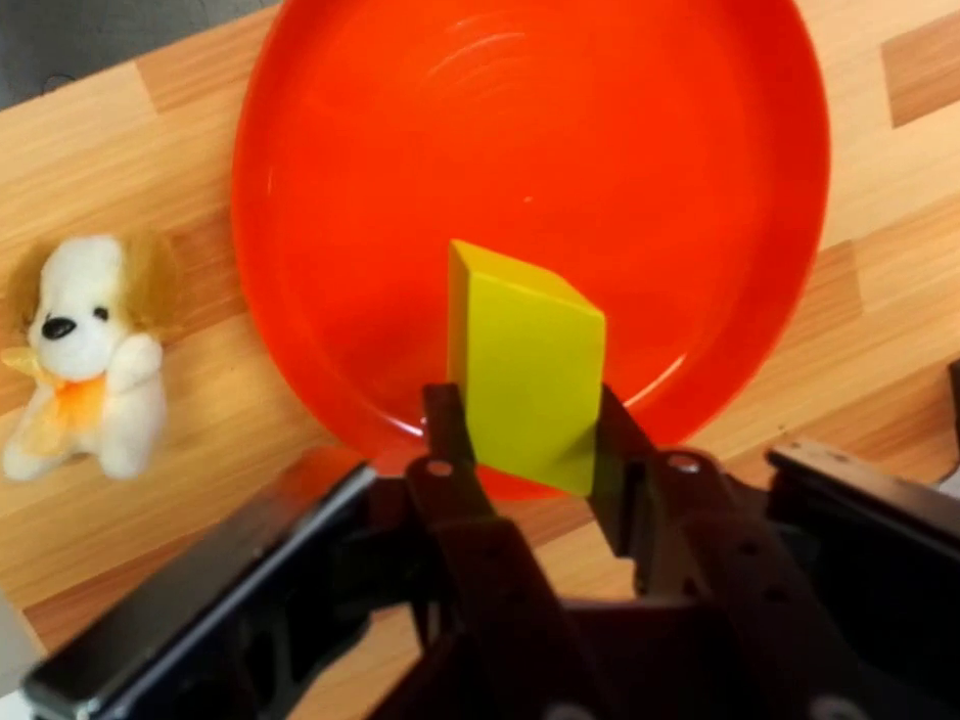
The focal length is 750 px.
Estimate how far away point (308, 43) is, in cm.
20.5
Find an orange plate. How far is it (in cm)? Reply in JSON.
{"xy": [527, 138], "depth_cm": 21.9}
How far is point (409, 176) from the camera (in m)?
0.218
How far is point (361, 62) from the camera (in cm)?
20.8
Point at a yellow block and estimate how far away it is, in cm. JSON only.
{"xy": [536, 376], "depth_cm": 15.6}
